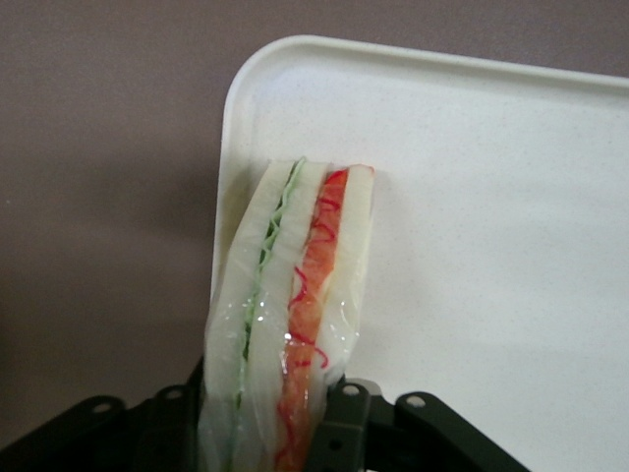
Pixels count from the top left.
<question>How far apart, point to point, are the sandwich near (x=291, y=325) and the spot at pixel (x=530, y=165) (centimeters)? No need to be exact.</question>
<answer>13 centimeters</answer>
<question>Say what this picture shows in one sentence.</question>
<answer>A black gripper is at a wrapped sandwich with green and orange-red layers, over the corner of a white tray.</answer>
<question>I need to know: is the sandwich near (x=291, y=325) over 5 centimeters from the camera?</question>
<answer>Yes</answer>
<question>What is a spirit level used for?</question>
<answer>Checking whether a surface is level</answer>
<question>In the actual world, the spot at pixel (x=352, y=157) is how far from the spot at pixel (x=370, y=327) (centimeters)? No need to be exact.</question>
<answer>8 centimeters</answer>
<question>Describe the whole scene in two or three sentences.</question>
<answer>A pale tray with rounded corners and a raised rim sits on a plain brownish surface. A sandwich in clear wrapping, with white bread and green and reddish fillings, is near the left side of the tray. Black gripper fingers reach in from the bottom of the view on either side of it.</answer>
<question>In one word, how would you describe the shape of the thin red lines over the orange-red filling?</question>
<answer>Squiggly</answer>
